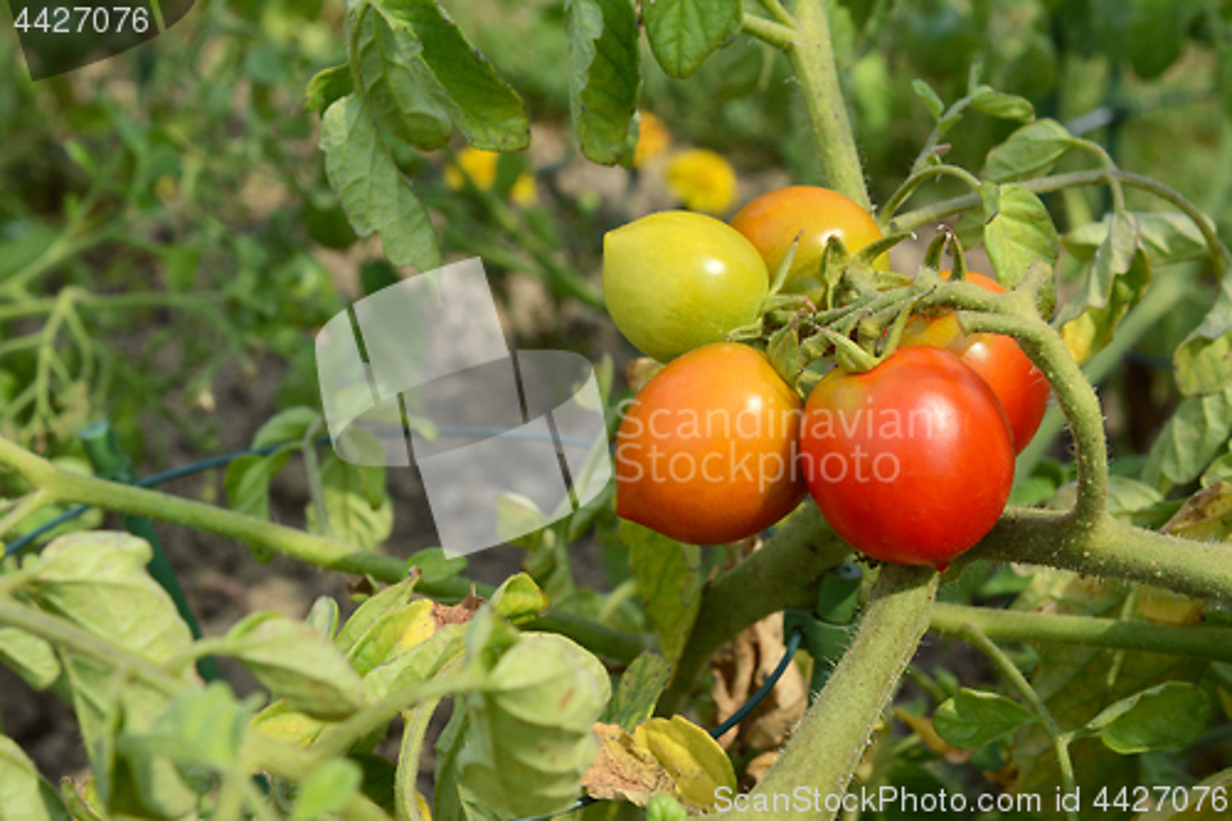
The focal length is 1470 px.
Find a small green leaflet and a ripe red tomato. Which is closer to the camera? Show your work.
Small green leaflet: pixel (375, 186), depth ≈ 40.1 cm
Ripe red tomato: pixel (907, 457), depth ≈ 33.2 cm
Compare the depths: 33.2 < 40.1
Closer: ripe red tomato
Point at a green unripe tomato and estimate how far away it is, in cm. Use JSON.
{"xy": [681, 282], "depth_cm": 36.5}
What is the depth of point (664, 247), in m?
0.368
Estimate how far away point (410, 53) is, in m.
0.382
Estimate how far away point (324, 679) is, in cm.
27.9
